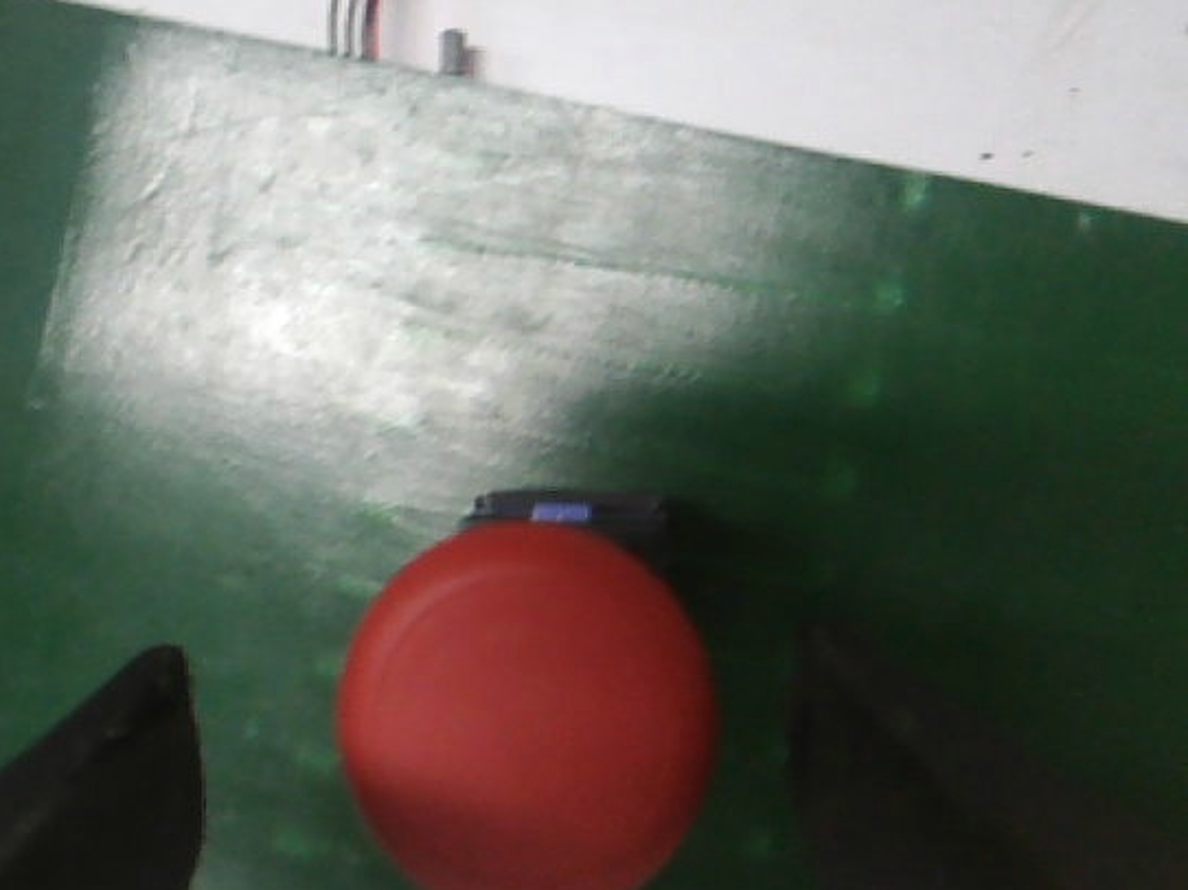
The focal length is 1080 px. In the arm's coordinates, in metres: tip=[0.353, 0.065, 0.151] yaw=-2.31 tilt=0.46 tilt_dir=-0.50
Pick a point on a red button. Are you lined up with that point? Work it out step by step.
Red button: at (527, 698)
Spot straight below the gripper: (507, 718)
Gap right in the image: about 0.004 m
Gap up in the image: about 0.005 m
Image right, in the arm's axes = (cos(yaw), sin(yaw)) = (cos(-2.31), sin(-2.31)) = (-0.674, -0.739)
Image up, in the arm's axes = (-sin(yaw), cos(yaw)) = (0.739, -0.674)
Move = gap right * image right + gap up * image up = 0.004 * (-0.674, -0.739) + 0.005 * (0.739, -0.674) = (0.001, -0.006) m
New position = tip + move = (0.353, 0.065) + (0.001, -0.006) = (0.354, 0.059) m
Length of the move = sqrt(0.001^2 + (-0.006)^2) = 0.006 m
Lined up (within 0.02 m)? 0.006 < 0.02, so yes
